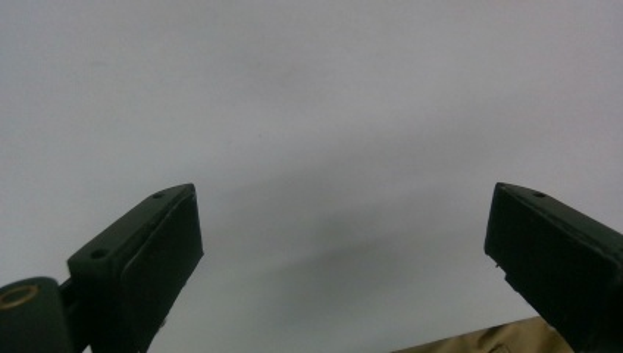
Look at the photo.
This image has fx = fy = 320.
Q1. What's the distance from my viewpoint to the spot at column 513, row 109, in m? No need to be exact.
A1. 0.17 m.

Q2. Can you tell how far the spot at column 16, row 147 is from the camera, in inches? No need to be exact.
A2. 6 in.

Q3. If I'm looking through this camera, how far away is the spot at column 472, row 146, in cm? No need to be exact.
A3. 17 cm.

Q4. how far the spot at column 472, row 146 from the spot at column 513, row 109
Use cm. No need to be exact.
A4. 3 cm.

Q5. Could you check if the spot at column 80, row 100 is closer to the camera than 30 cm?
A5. Yes.

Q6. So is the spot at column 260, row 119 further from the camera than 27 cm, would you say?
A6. No.

